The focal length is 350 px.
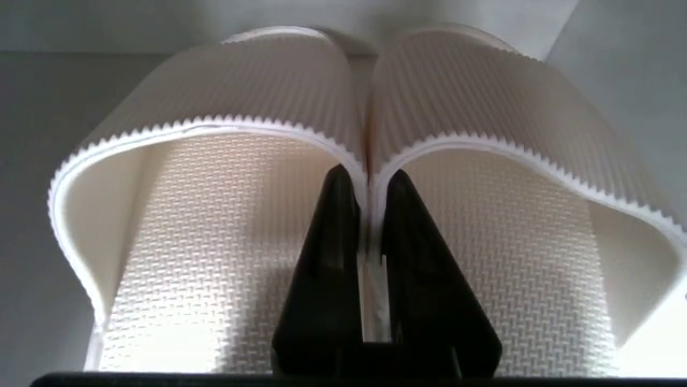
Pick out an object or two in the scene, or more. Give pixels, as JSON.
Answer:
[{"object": "white slippers", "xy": [215, 268]}]

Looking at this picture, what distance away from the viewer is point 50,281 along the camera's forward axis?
190 millimetres
